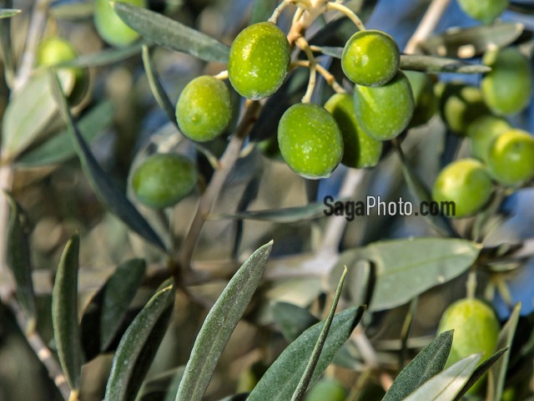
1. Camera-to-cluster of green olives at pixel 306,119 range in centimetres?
27.0 centimeters
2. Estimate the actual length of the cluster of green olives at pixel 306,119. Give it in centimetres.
5.7 centimeters
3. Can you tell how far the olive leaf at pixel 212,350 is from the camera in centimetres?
25.9 centimeters
